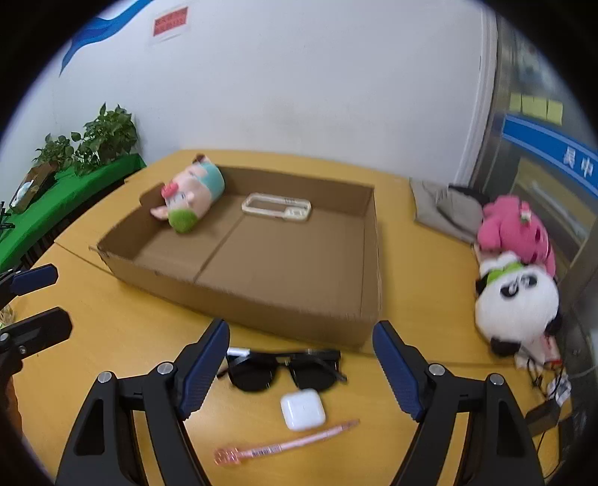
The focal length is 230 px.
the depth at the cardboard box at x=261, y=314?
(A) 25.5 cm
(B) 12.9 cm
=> A
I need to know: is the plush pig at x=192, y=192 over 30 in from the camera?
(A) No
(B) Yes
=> A
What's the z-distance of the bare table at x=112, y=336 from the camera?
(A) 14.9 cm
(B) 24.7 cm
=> B
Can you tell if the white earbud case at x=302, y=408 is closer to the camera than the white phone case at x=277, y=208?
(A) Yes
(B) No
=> A
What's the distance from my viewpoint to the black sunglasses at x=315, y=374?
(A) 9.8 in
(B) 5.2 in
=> A
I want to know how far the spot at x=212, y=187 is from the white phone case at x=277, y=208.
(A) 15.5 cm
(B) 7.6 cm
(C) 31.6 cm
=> A
